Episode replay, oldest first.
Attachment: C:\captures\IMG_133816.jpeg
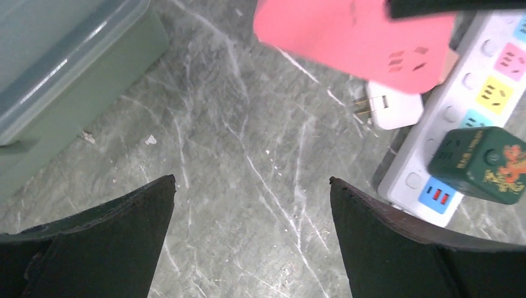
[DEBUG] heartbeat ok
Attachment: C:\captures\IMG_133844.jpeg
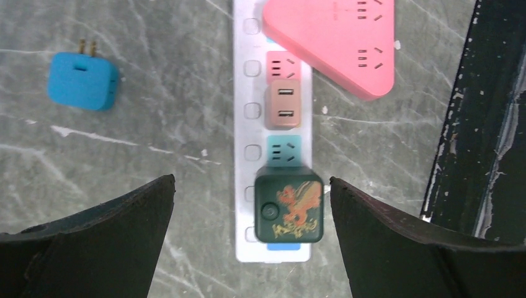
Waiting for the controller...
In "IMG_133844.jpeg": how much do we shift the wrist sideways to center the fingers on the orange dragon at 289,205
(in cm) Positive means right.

2.7

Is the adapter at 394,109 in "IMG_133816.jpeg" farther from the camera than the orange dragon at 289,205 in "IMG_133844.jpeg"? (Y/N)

Y

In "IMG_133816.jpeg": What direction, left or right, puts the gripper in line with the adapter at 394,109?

right

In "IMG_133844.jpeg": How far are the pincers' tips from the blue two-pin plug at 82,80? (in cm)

24.6

